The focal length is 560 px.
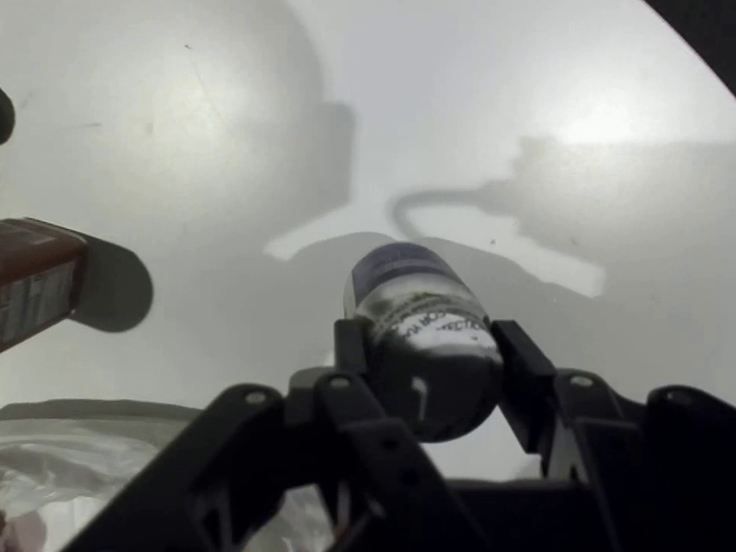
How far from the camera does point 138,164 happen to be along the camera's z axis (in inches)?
10.37

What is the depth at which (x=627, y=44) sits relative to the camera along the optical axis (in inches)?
9.76

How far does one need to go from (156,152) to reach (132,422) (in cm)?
13.1

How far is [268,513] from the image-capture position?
0.117 m

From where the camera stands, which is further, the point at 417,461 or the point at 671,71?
the point at 671,71

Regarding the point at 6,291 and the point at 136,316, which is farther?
the point at 136,316

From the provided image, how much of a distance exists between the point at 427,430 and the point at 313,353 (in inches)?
4.96

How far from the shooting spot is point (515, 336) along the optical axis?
15.7cm

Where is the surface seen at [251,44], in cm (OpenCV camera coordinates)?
(-5.3, -10.4, 25.0)

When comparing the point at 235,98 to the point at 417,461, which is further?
the point at 235,98

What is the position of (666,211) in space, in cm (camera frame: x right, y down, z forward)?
(13.3, -2.9, 26.3)

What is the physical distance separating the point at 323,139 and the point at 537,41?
0.330 ft

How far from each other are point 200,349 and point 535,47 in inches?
8.31

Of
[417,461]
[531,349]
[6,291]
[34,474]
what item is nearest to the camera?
[417,461]

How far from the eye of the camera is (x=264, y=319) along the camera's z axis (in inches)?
10.97

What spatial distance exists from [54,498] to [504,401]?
0.863 feet

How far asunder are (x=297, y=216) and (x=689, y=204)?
17.6 cm

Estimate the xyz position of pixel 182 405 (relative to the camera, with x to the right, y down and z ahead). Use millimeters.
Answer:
(-98, 69, 291)

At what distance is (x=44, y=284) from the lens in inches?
9.33

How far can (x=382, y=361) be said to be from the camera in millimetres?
162

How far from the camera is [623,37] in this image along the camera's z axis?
24.7 cm

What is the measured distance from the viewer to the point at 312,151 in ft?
0.853

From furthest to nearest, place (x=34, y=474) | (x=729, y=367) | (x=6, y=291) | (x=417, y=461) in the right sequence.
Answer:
(x=729, y=367) > (x=34, y=474) > (x=6, y=291) > (x=417, y=461)
